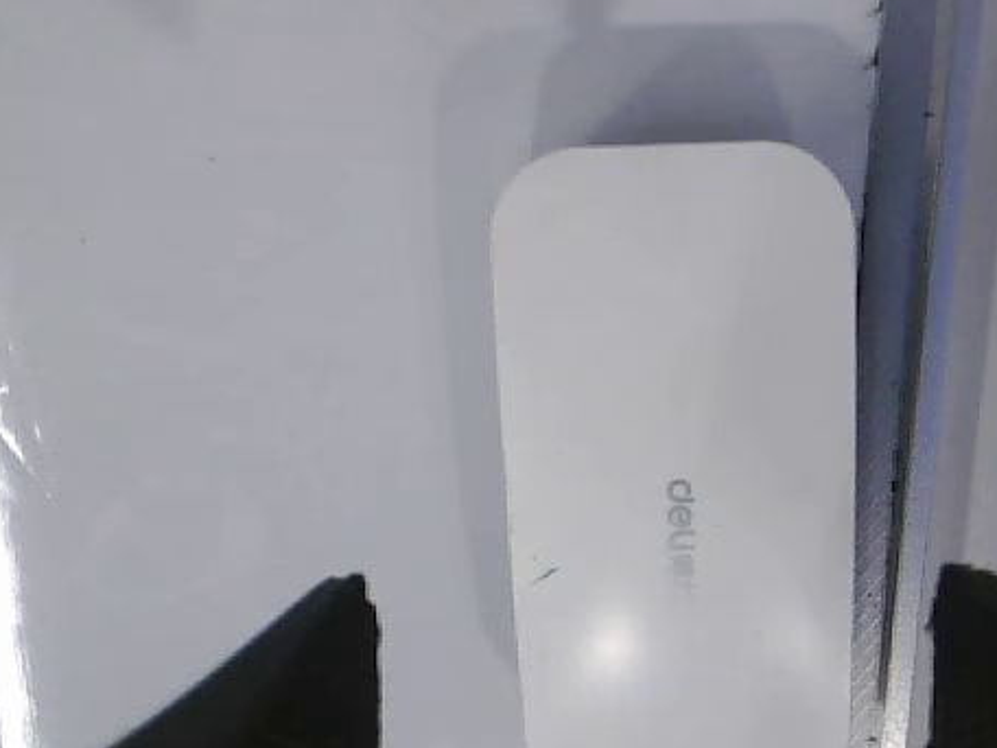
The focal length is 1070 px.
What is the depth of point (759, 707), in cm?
19.5
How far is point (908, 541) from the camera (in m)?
0.223
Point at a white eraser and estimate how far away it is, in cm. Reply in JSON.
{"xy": [678, 278], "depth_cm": 17.3}
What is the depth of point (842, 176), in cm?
20.1
